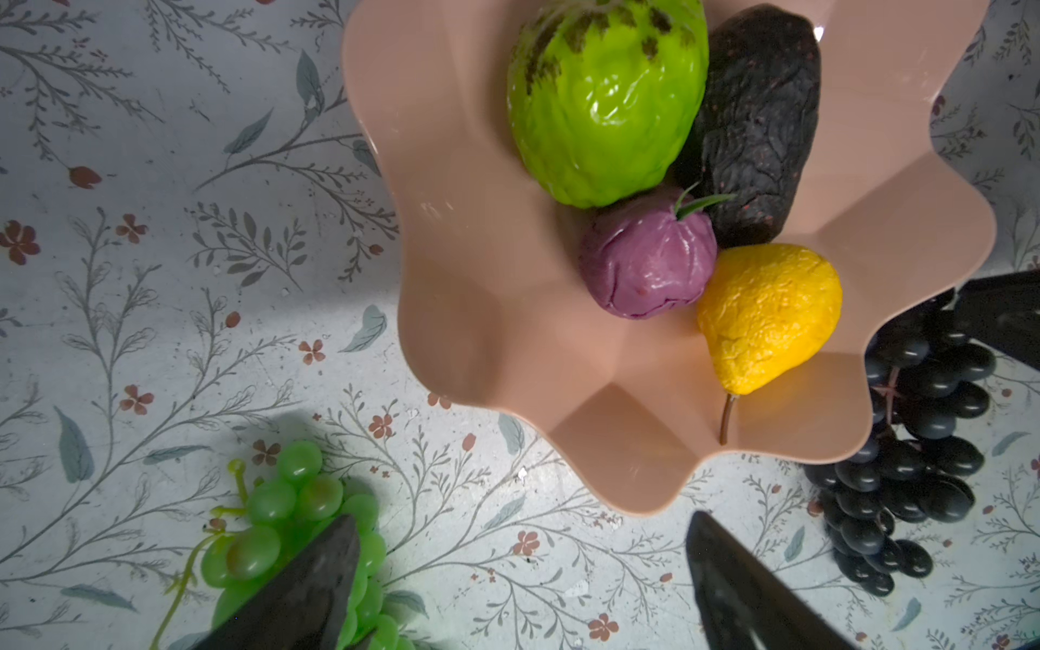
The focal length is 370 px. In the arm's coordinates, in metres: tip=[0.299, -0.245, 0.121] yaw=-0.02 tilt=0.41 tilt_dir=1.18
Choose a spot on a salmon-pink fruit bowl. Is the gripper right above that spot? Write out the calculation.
Salmon-pink fruit bowl: at (511, 342)
Going straight down, the gripper lands at: (489, 406)
Offset right in the picture ≈ 0.007 m
Offset up in the picture ≈ 0.038 m
Picture right, in the arm's axes = (cos(yaw), sin(yaw)) = (cos(-0.02), sin(-0.02)) = (1.000, -0.020)
Picture up, in the arm's axes = (-sin(yaw), cos(yaw)) = (0.020, 1.000)
Move = offset right · picture right + offset up · picture up = 0.007 · (1.000, -0.020) + 0.038 · (0.020, 1.000) = (0.008, 0.038) m
New position = tip + move = (0.299, -0.245) + (0.008, 0.038) = (0.307, -0.207) m
Length of the move = √(0.008² + 0.038²) = 0.039 m
Lined up (within 0.02 m)? 0.039 ≥ 0.02, so no
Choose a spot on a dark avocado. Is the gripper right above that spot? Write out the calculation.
Dark avocado: at (749, 143)
Going straight down, the gripper lands at: (489, 406)
Offset right in the picture ≈ 0.100 m
Offset up in the picture ≈ 0.113 m
Picture right, in the arm's axes = (cos(yaw), sin(yaw)) = (cos(-0.02), sin(-0.02)) = (1.000, -0.020)
Picture up, in the arm's axes = (-sin(yaw), cos(yaw)) = (0.020, 1.000)
Move = offset right · picture right + offset up · picture up = 0.100 · (1.000, -0.020) + 0.113 · (0.020, 1.000) = (0.102, 0.111) m
New position = tip + move = (0.299, -0.245) + (0.102, 0.111) = (0.401, -0.134) m
Length of the move = √(0.102² + 0.111²) = 0.151 m
Lined up (within 0.02 m)? 0.151 ≥ 0.02, so no
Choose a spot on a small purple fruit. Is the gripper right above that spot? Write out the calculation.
Small purple fruit: at (648, 245)
Going straight down, the gripper lands at: (489, 406)
Offset right in the picture ≈ 0.058 m
Offset up in the picture ≈ 0.075 m
Picture right, in the arm's axes = (cos(yaw), sin(yaw)) = (cos(-0.02), sin(-0.02)) = (1.000, -0.020)
Picture up, in the arm's axes = (-sin(yaw), cos(yaw)) = (0.020, 1.000)
Move = offset right · picture right + offset up · picture up = 0.058 · (1.000, -0.020) + 0.075 · (0.020, 1.000) = (0.060, 0.074) m
New position = tip + move = (0.299, -0.245) + (0.060, 0.074) = (0.359, -0.171) m
Length of the move = √(0.060² + 0.074²) = 0.095 m
Lined up (within 0.02 m)? 0.095 ≥ 0.02, so no
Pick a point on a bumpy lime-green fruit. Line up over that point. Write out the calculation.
Bumpy lime-green fruit: at (608, 64)
Going straight down, the gripper lands at: (489, 406)
Offset right in the picture ≈ 0.032 m
Offset up in the picture ≈ 0.124 m
Picture right, in the arm's axes = (cos(yaw), sin(yaw)) = (cos(-0.02), sin(-0.02)) = (1.000, -0.020)
Picture up, in the arm's axes = (-sin(yaw), cos(yaw)) = (0.020, 1.000)
Move = offset right · picture right + offset up · picture up = 0.032 · (1.000, -0.020) + 0.124 · (0.020, 1.000) = (0.034, 0.123) m
New position = tip + move = (0.299, -0.245) + (0.034, 0.123) = (0.333, -0.122) m
Length of the move = √(0.034² + 0.123²) = 0.128 m
Already lined up (within 0.02 m)? 0.128 ≥ 0.02, so no
